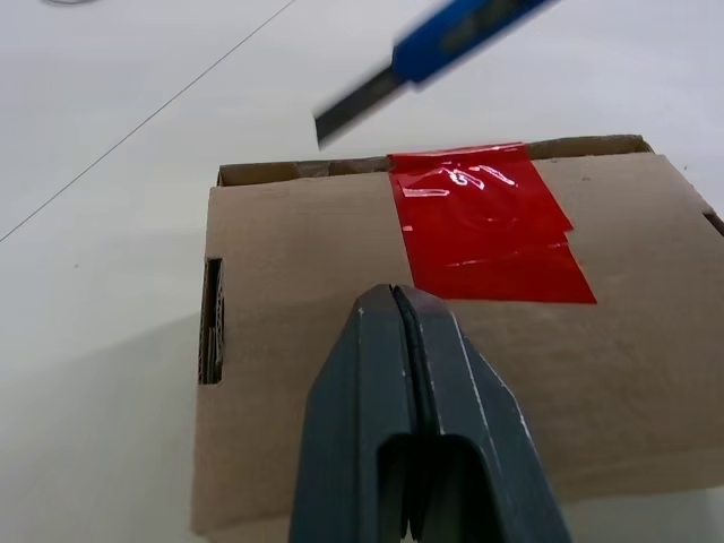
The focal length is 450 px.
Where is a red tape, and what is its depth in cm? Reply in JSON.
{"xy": [483, 223], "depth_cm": 12.2}
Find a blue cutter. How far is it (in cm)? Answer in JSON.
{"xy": [466, 23], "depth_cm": 11.7}
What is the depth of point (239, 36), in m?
0.33
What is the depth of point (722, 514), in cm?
10.9
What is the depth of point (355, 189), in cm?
13.1
